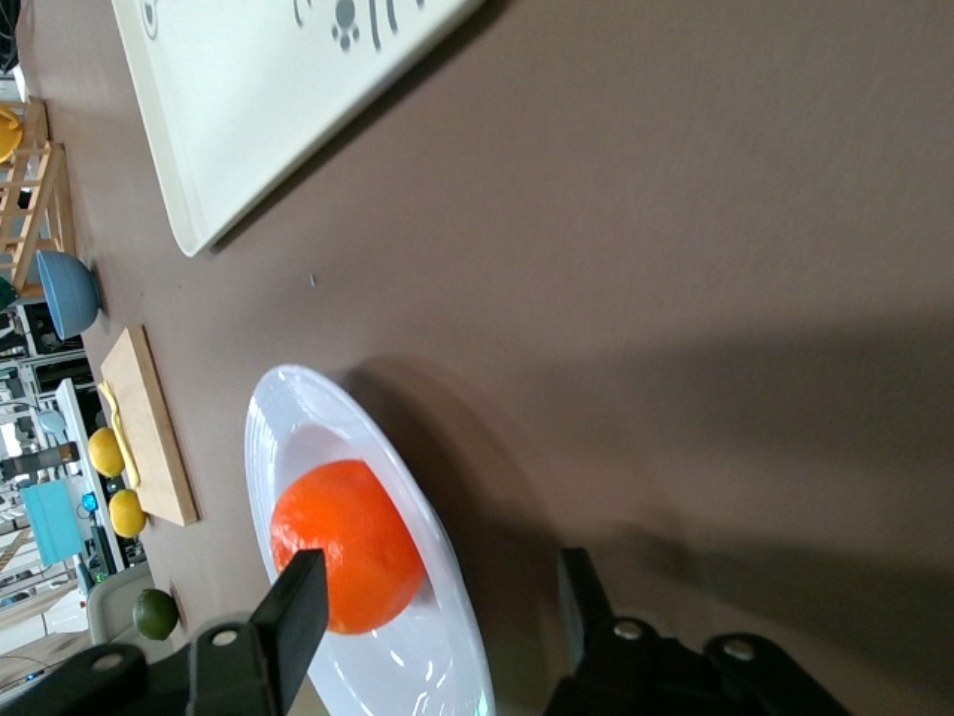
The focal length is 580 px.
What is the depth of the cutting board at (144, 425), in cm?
73.7
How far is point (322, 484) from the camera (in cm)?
25.3
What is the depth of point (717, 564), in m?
0.159
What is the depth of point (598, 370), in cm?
17.6
